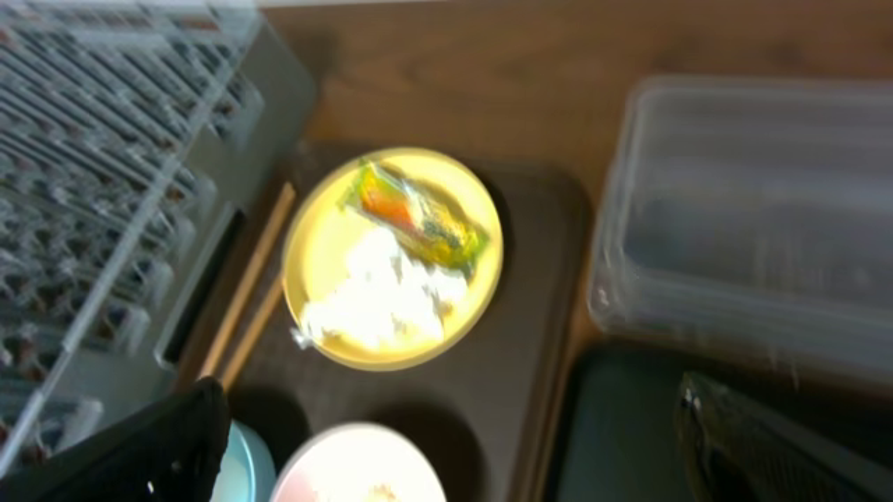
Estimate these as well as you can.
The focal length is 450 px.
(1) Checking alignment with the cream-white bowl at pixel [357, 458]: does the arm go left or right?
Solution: left
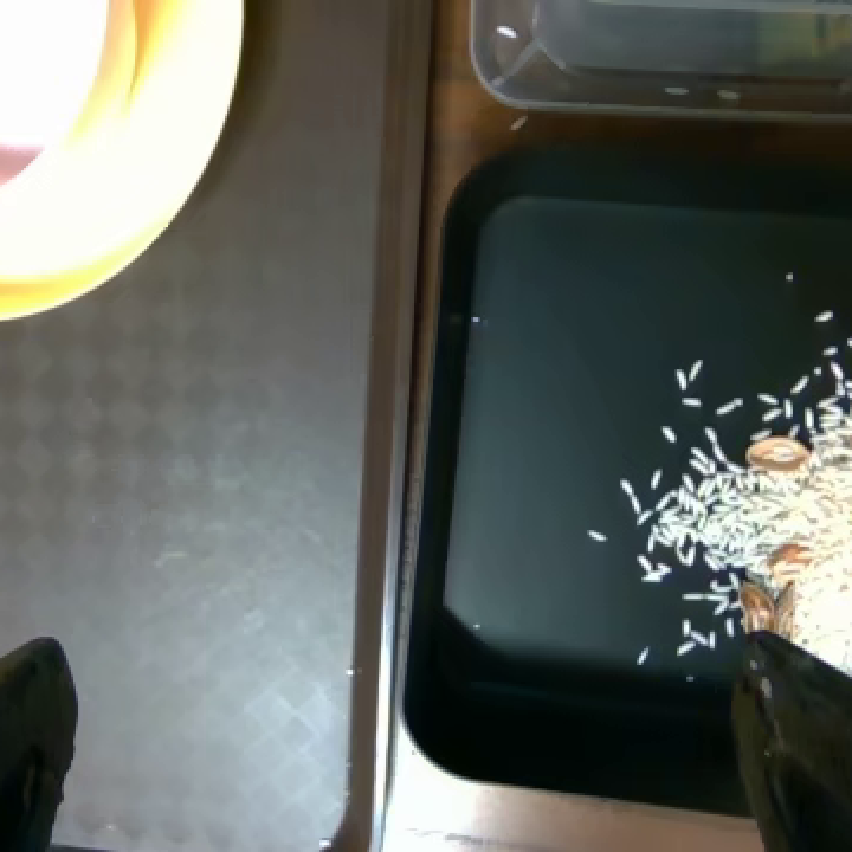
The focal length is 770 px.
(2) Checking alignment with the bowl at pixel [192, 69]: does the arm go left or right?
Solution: left
